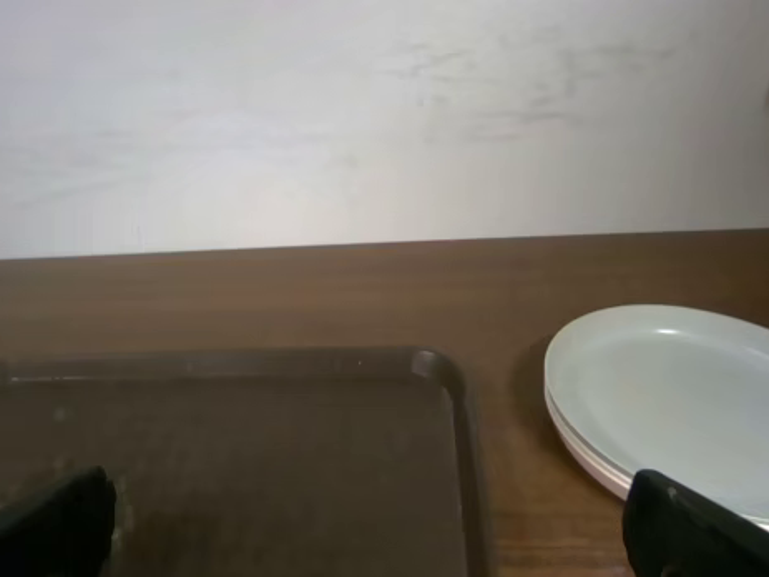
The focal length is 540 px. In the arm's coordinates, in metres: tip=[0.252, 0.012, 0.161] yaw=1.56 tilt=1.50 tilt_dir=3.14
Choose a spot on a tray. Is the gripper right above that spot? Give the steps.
Tray: at (205, 449)
Where the gripper would land: below the image
Offset right in the image ~ -0.122 m
Offset up in the image ~ 0.195 m
Image right, in the arm's axes = (cos(yaw), sin(yaw)) = (cos(1.56), sin(1.56)) = (0.011, 1.000)
Image up, in the arm's axes = (-sin(yaw), cos(yaw)) = (-1.000, 0.011)
Move = offset right * image right + offset up * image up = -0.122 * (0.011, 1.000) + 0.195 * (-1.000, 0.011) = (-0.196, -0.120) m
New position = tip + move = (0.252, 0.012) + (-0.196, -0.120) = (0.056, -0.108) m
Distance to move = sqrt((-0.196)**2 + (-0.120)**2) = 0.230 m
Lined up (within 0.02 m)? 0.230 >= 0.02, so no
